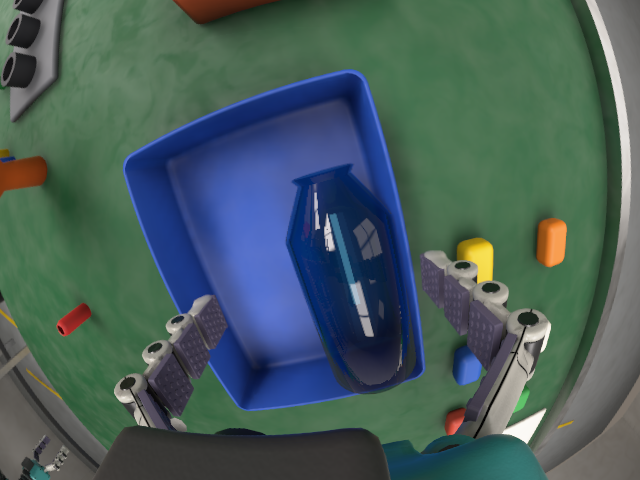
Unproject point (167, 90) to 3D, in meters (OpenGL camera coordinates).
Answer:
(-0.128, 0.125, -0.178)

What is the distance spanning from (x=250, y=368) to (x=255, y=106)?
0.231 meters

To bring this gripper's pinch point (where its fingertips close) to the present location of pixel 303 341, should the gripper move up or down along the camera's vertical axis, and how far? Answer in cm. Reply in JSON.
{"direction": "down", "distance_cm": 6.4}

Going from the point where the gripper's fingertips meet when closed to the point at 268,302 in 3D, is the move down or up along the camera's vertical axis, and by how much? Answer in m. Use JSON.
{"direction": "down", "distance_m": 0.024}

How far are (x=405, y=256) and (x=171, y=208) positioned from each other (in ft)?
0.570

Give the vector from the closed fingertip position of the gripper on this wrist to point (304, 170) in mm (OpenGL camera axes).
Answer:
(-11, 81, -49)

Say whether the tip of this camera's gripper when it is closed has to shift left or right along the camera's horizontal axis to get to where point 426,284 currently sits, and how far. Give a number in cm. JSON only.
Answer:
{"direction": "right", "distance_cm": 5.8}

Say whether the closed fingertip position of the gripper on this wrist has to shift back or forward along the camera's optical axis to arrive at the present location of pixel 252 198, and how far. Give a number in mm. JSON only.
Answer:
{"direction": "forward", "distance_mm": 55}

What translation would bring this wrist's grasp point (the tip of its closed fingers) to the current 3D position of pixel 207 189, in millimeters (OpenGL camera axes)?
(-88, 69, -52)

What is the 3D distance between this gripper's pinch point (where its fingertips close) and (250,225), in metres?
0.091

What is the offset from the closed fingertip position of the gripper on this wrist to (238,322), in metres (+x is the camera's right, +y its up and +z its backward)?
(-0.074, -0.046, -0.087)

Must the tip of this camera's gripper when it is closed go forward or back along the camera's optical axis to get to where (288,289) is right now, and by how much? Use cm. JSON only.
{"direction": "forward", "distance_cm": 7.7}

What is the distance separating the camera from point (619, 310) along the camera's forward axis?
1297 mm

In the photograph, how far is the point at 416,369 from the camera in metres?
0.191

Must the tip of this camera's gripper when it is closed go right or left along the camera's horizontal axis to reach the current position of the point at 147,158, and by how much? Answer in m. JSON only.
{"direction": "left", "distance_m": 0.121}

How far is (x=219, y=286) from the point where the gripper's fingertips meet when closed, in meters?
0.116

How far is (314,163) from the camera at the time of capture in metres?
0.195

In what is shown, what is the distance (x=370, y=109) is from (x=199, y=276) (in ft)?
0.582

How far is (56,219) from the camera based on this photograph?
20.8 centimetres

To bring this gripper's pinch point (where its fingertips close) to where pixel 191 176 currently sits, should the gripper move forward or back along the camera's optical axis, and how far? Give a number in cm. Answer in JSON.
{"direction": "forward", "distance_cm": 4.9}
